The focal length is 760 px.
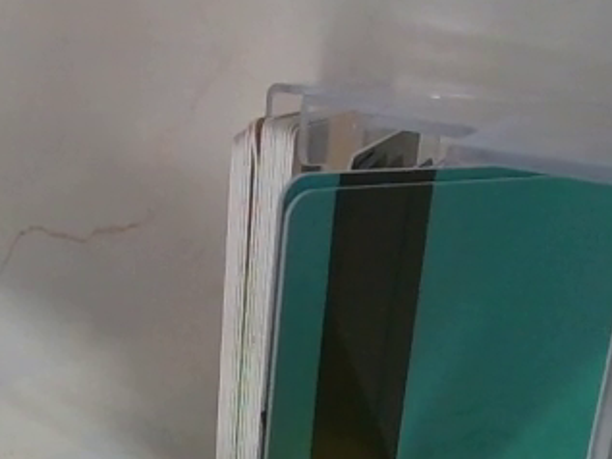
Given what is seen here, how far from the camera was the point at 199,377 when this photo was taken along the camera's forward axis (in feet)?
0.821

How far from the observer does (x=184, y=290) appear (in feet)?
0.813

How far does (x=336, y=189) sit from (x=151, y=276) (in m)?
0.173

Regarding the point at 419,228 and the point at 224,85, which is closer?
the point at 419,228

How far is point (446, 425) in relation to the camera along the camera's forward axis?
0.339 feet

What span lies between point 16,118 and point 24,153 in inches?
0.54

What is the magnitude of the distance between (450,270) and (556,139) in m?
0.087

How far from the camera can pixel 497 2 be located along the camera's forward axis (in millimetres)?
177

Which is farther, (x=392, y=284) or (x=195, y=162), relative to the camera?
(x=195, y=162)

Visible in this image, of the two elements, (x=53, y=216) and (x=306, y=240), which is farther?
(x=53, y=216)

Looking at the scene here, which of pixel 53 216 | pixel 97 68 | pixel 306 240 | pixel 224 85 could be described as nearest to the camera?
pixel 306 240

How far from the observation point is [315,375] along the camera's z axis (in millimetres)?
95

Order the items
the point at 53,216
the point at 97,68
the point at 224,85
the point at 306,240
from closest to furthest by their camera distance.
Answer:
the point at 306,240 < the point at 224,85 < the point at 97,68 < the point at 53,216

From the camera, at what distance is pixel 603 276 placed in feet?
0.358

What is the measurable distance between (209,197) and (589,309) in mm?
144

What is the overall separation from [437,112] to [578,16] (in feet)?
0.124

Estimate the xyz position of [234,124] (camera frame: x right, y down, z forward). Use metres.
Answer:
(-0.021, -0.031, 0.224)

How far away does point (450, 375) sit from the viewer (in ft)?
0.336

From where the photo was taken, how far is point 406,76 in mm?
192

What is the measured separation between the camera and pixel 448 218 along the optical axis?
99mm

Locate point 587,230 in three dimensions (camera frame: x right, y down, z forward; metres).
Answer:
(0.038, 0.000, 0.107)

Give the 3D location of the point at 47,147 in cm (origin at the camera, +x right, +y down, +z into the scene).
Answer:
(-9.7, -3.1, 27.5)
